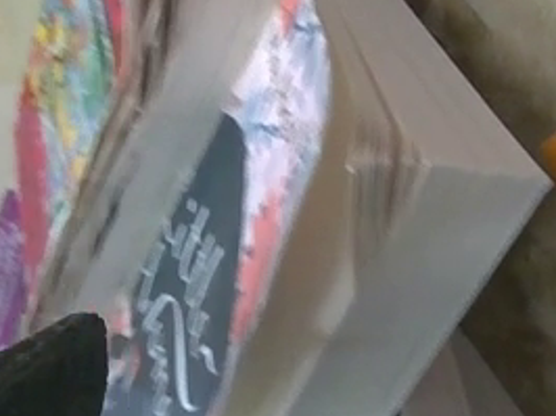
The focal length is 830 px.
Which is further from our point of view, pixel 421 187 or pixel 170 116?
pixel 170 116

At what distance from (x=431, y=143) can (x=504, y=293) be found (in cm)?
8.2

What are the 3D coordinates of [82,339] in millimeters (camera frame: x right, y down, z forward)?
(-32, 22, 137)

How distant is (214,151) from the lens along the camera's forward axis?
0.684 feet

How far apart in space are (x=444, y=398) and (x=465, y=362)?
0.037 m

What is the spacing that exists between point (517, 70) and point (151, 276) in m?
0.123

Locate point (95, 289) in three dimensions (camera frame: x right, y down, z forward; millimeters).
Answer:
(-59, 27, 272)

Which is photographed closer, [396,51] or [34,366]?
[34,366]

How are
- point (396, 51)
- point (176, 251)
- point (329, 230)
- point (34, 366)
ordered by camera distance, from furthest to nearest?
1. point (176, 251)
2. point (396, 51)
3. point (329, 230)
4. point (34, 366)

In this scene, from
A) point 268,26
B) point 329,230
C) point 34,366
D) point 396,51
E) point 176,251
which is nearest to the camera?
point 34,366

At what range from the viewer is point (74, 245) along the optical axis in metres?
0.251

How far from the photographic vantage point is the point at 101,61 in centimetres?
23.8

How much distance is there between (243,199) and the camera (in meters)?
0.178

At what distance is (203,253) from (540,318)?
8.2 cm

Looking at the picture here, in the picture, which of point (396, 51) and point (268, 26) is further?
point (268, 26)

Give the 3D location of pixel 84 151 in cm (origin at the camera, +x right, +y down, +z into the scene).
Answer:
(-5.7, -1.7, 25.2)

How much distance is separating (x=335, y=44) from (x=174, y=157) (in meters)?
0.080

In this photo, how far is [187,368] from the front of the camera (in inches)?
7.67

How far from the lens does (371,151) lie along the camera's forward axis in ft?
0.419

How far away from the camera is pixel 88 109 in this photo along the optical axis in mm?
249

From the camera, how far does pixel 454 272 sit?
142 millimetres

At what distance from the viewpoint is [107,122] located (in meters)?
0.207

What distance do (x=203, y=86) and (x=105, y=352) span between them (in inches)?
2.95
